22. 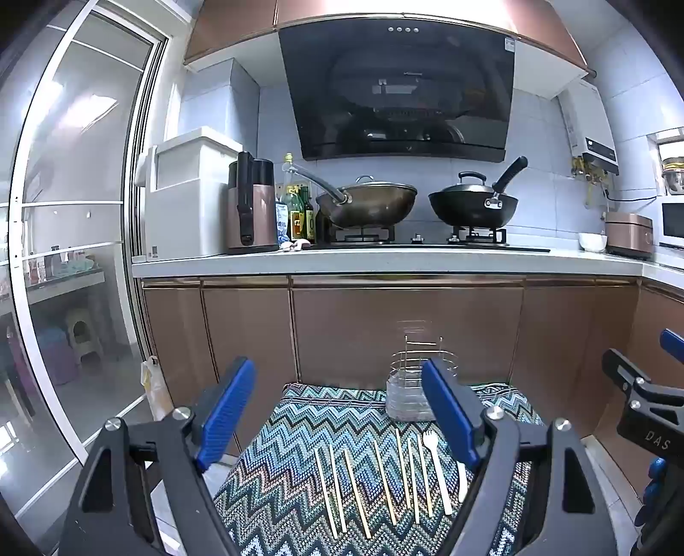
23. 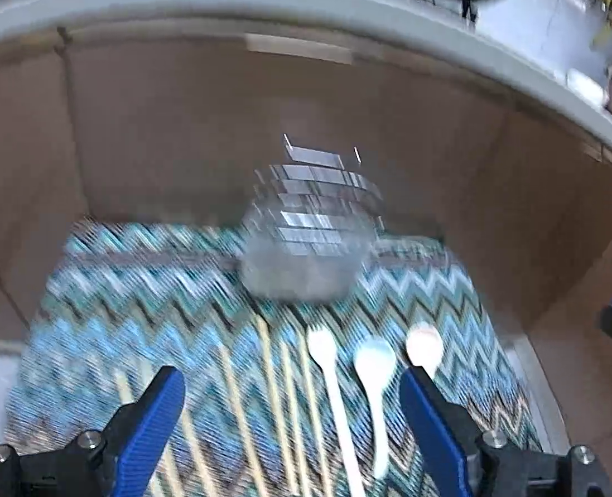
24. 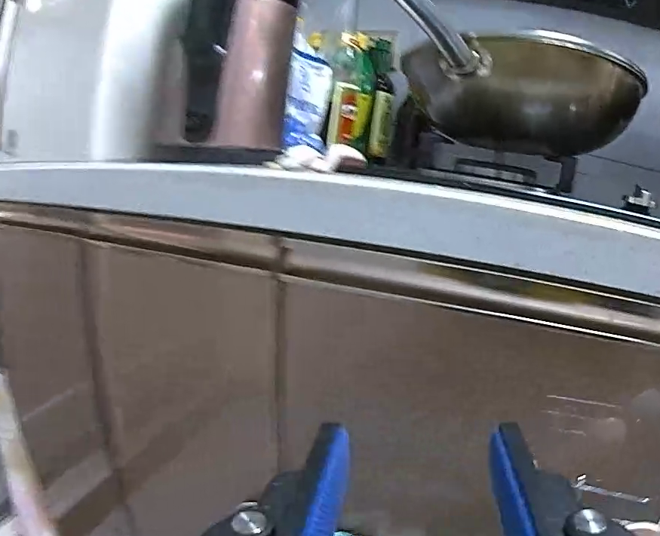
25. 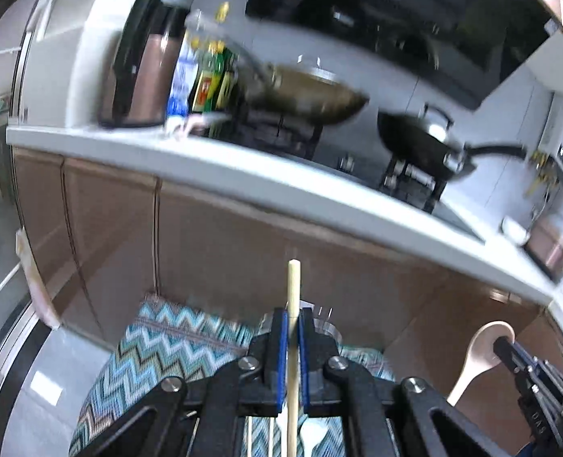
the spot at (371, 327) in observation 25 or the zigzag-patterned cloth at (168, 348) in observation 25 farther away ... the spot at (371, 327) in observation 25
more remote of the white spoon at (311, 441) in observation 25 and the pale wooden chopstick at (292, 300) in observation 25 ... the white spoon
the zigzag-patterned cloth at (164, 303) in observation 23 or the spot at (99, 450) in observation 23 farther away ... the zigzag-patterned cloth at (164, 303) in observation 23
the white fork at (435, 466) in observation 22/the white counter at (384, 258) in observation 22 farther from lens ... the white counter
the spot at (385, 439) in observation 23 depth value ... 29.9 centimeters
